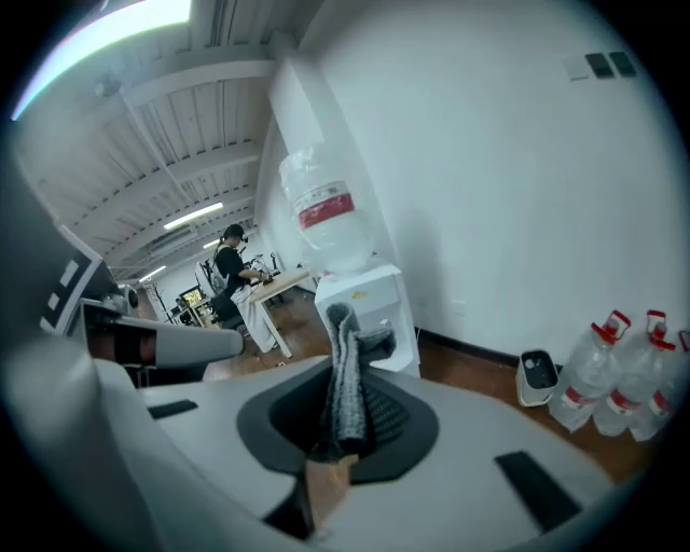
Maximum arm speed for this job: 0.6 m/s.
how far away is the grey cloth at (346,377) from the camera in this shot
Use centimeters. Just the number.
8

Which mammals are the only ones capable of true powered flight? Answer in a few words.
Bats

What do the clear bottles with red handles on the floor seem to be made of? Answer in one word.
Plastic

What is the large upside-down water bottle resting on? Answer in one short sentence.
It is resting on top of the white water dispenser.

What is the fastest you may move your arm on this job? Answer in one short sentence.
You may move your arm at up to 0.6 m/s.

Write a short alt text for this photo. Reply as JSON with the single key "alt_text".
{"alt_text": "Fisheye view of a white-walled workshop with a water dispenser, large water bottles on the floor and a person working at a table."}

